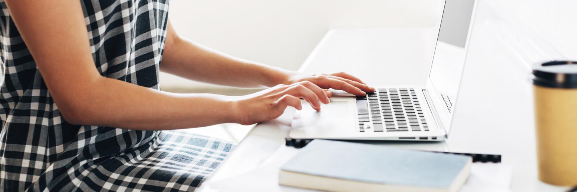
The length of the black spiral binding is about 27.1 centimetres.
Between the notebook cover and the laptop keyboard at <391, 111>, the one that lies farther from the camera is the laptop keyboard.
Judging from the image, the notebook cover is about 20.3 centimetres long.
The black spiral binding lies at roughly 84.8 centimetres from the camera.
